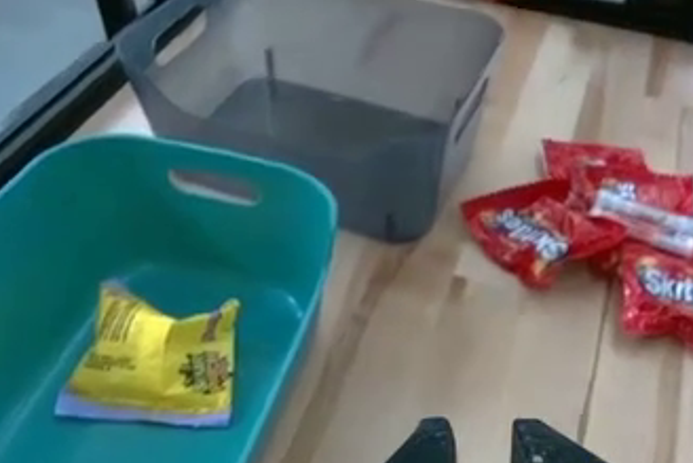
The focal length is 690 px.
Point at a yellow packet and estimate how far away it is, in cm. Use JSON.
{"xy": [151, 375], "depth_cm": 31.0}
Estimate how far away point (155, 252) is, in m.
0.36
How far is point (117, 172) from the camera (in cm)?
33.3
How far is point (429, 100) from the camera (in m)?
0.47
